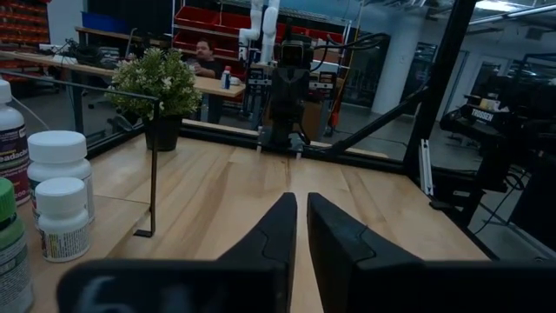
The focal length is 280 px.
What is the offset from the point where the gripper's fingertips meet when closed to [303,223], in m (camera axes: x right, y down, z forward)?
(0.029, 0.086, 0.350)

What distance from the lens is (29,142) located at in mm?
245

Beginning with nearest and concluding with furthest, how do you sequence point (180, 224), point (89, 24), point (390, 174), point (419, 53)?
point (180, 224) → point (390, 174) → point (89, 24) → point (419, 53)

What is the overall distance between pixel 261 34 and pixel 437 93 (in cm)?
197.7

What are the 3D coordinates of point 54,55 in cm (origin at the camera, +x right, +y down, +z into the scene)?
(-192.7, -88.9, 237.9)

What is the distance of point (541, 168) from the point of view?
0.677 meters

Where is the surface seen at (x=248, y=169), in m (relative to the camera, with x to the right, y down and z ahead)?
(-0.071, 0.024, 0.630)

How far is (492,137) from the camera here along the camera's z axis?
750mm

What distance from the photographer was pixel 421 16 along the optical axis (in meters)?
5.033

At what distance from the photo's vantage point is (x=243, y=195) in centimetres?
51.6

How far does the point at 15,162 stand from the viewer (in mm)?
288

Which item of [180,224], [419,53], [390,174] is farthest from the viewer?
[419,53]

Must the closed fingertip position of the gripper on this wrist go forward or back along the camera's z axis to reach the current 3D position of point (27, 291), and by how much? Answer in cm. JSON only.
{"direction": "forward", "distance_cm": 8.9}

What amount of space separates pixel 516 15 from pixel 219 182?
622.9 centimetres

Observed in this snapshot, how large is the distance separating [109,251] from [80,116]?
2965 millimetres

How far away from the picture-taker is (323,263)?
3.33 inches

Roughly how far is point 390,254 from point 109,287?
5.3 cm

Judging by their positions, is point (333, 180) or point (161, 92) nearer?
point (161, 92)

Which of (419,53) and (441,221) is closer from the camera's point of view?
(441,221)

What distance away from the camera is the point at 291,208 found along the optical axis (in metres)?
0.089

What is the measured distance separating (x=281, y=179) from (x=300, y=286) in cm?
30.1

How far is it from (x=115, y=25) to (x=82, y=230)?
17.219 ft

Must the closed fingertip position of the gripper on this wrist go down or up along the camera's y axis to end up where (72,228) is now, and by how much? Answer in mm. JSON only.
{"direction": "down", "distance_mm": 41}

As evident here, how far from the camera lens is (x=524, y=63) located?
4.586m

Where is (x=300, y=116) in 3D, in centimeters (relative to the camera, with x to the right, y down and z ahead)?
(5.4, -11.4, 74.8)

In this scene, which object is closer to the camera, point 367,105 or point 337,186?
point 337,186

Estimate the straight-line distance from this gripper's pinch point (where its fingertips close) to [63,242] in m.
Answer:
0.243
